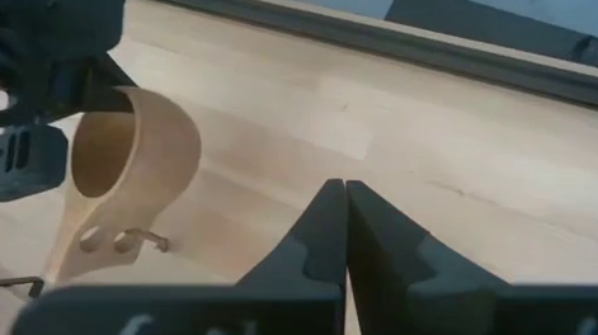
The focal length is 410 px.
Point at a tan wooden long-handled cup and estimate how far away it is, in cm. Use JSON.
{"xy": [136, 149], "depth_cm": 27.3}
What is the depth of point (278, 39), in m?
0.426
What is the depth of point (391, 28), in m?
0.385
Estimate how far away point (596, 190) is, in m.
0.317
